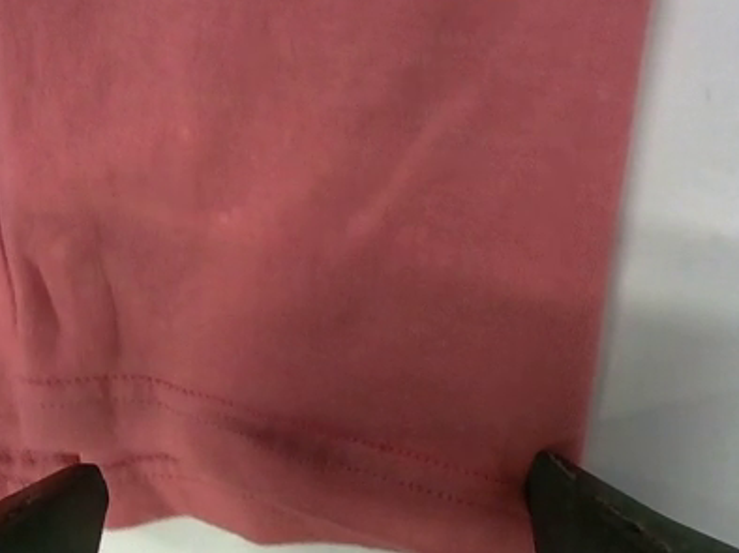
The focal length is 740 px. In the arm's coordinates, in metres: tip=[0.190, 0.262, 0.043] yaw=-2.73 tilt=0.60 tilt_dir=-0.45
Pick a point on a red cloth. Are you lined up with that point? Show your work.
Red cloth: at (222, 216)
Going straight down, the gripper lands at: (345, 442)
Offset right in the picture ≈ -0.026 m
Offset up in the picture ≈ 0.048 m
Picture right, in the arm's axes = (cos(yaw), sin(yaw)) = (cos(-2.73), sin(-2.73)) = (-0.916, -0.400)
Picture up, in the arm's axes = (-sin(yaw), cos(yaw)) = (0.400, -0.916)
Move = offset right × picture right + offset up × picture up = -0.026 × (-0.916, -0.400) + 0.048 × (0.400, -0.916) = (0.043, -0.034) m
New position = tip + move = (0.190, 0.262) + (0.043, -0.034) = (0.233, 0.228) m
Length of the move = √(0.043² + (-0.034)²) = 0.055 m
Lined up (within 0.02 m)? 0.055 ≥ 0.02, so no
